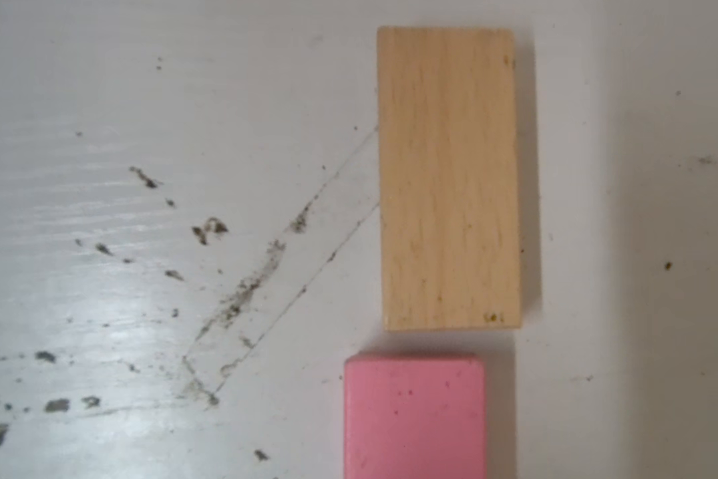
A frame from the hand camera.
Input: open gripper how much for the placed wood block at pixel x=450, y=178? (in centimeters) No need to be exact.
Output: 3 centimeters
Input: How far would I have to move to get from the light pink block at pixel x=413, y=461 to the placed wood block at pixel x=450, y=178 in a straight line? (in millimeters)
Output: 54 millimeters
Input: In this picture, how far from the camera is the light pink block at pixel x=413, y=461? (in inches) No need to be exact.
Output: 3 inches
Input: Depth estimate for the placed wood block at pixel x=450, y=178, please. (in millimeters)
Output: 93 millimeters
